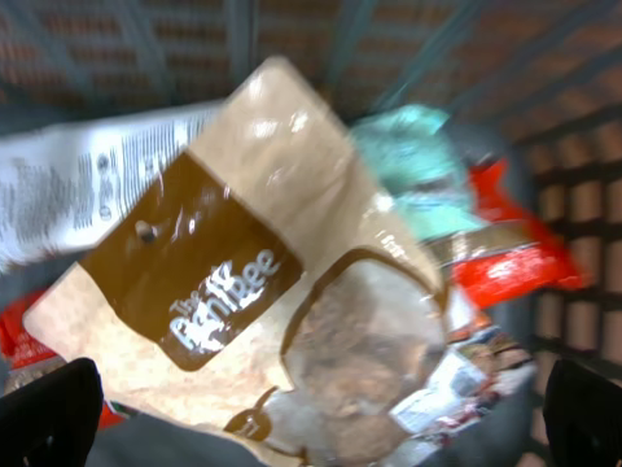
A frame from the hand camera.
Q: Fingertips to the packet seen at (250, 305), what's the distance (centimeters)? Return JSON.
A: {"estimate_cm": 7.6}
